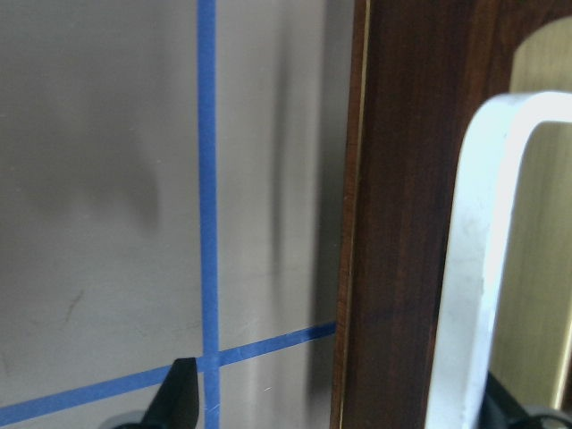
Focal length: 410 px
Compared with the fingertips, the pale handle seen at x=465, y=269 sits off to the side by 3.8 centimetres right.
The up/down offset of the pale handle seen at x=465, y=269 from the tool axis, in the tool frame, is 4.7 centimetres up.
